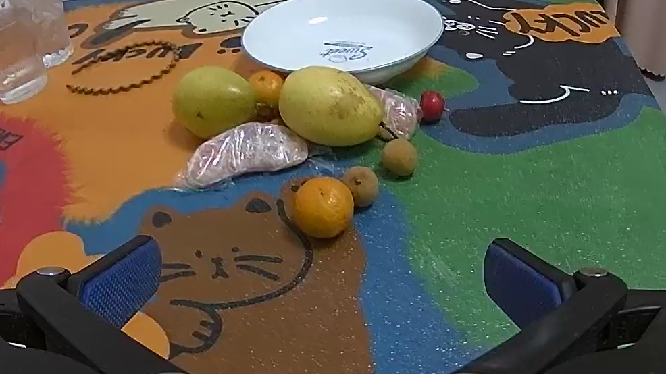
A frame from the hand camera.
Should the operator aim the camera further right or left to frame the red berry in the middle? Right.
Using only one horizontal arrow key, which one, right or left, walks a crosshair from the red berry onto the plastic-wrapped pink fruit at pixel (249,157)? Left.
